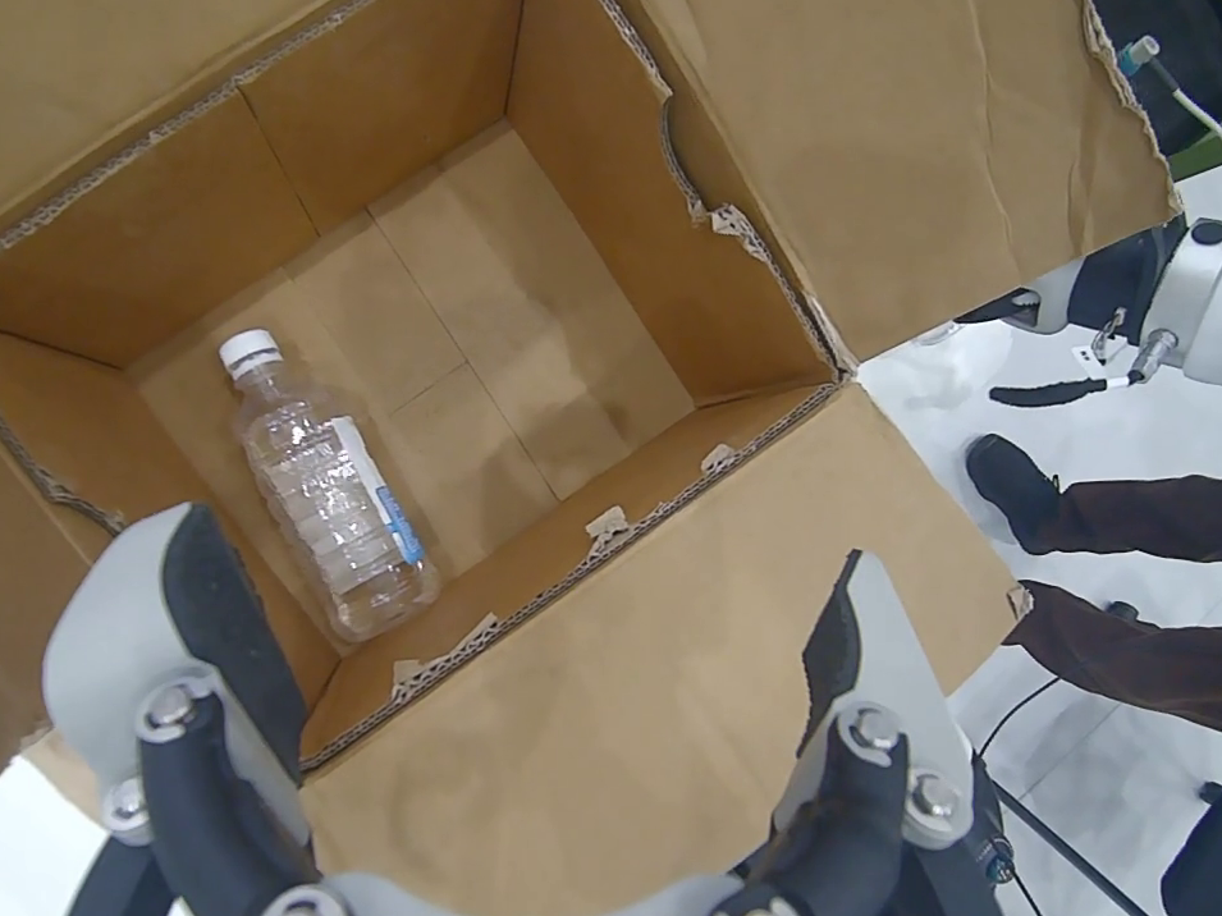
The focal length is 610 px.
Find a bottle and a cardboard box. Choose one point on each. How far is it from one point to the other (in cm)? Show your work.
Bottle: at (328, 495), depth ≈ 33.8 cm
Cardboard box: at (589, 182), depth ≈ 34.3 cm
Gap in the image plane ≈ 23.0 cm
Depth gap = 34.3 − 33.8 = 0.5 cm
Straight-line distance = √(gap in the image plane² + depth gap²) = √(23.0² + 0.5²) = 23.0 cm
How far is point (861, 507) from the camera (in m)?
0.248
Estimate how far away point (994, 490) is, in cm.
112.4
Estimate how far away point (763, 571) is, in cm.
24.7
